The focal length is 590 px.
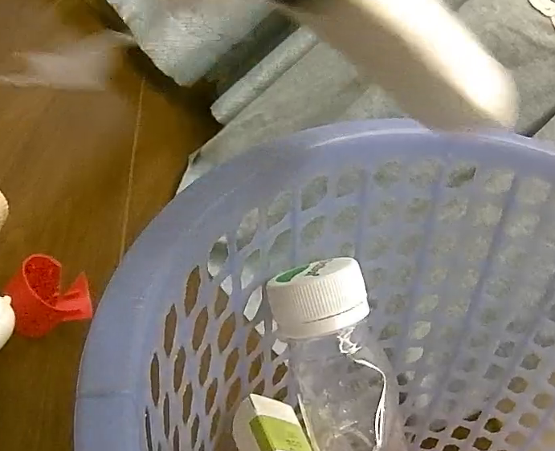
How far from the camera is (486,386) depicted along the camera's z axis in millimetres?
239

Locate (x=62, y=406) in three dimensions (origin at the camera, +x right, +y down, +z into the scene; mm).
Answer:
(-112, 94, 282)

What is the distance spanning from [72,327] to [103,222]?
11.3cm

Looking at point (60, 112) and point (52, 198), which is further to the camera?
point (60, 112)

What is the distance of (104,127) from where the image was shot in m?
0.52

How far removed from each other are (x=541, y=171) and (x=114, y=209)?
323mm

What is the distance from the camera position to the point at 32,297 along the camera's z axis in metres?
0.28

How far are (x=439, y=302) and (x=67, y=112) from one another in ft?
1.21

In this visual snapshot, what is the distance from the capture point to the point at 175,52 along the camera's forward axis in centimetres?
66.5

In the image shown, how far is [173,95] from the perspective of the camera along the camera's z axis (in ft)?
2.28

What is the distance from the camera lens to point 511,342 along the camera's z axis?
9.01 inches

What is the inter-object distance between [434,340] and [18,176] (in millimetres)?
282

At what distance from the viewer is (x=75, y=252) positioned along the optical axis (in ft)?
1.20

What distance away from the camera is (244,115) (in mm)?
565

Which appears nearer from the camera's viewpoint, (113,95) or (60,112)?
(60,112)

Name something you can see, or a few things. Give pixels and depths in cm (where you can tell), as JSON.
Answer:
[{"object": "red scrap", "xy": [45, 291], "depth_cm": 29.7}, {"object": "clear plastic bottle", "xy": [337, 376]}]

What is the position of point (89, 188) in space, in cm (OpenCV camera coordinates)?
(-14.1, -3.1, 43.2)

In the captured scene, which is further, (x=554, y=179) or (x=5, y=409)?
(x=5, y=409)
